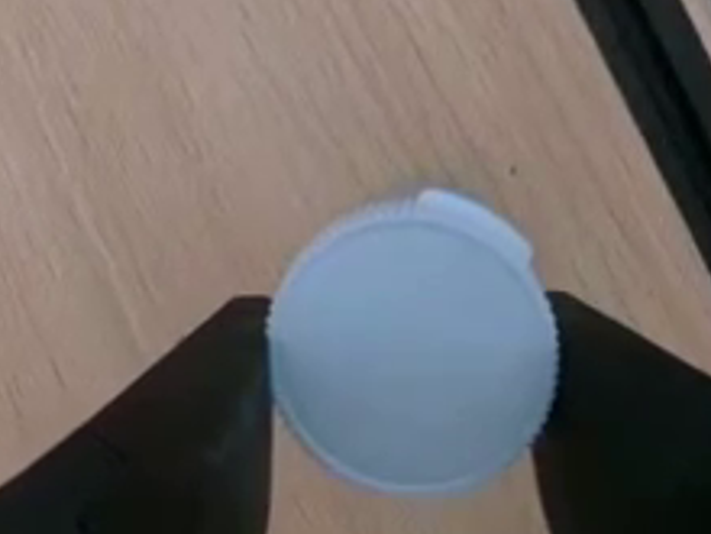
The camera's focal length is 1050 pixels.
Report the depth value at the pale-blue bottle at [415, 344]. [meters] Estimated at 0.092 meters.
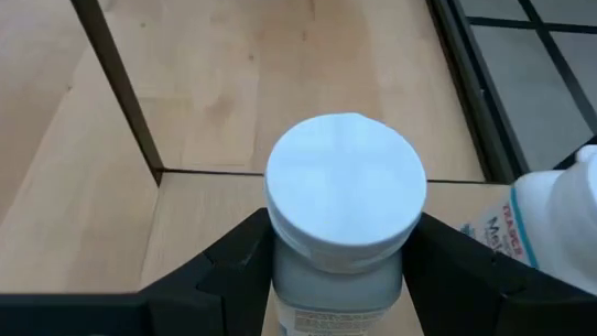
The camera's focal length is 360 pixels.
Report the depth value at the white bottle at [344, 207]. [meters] Estimated at 0.079 meters.
